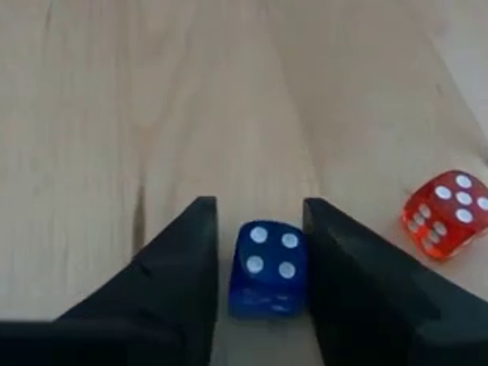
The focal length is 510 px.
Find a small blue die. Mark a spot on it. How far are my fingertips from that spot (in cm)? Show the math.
Where the fingertips would meet: at (254, 220), depth ≈ 11.0 cm
Small blue die: at (270, 252), depth ≈ 9.1 cm
Forward = object depth − fingertip depth = 9.1 − 11.0 = -1.9 cm
Right of the fingertips ≈ 0.1 cm
Down from the fingertips ≈ 0.3 cm
Total distance = √(forward² + right² + down²) = √((-1.9)² + 0.1² + 0.3²) = 1.9 cm
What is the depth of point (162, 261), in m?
0.075
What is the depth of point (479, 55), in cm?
15.9
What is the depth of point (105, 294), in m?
0.065
